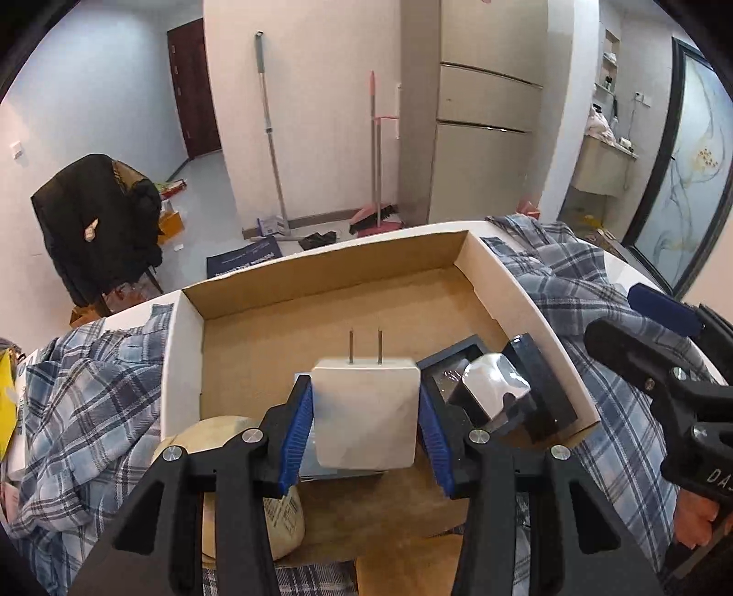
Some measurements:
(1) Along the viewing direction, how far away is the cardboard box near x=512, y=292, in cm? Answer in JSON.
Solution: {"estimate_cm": 18.4}
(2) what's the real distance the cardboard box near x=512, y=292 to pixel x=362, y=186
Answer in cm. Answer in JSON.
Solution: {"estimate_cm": 148.4}
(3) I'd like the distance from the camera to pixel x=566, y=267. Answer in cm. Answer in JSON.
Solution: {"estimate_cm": 23.8}
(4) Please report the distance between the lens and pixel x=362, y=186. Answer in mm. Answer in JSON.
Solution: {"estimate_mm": 1493}
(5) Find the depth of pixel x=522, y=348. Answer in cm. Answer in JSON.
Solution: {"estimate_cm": 15.5}
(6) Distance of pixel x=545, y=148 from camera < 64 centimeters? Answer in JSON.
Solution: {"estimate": false}
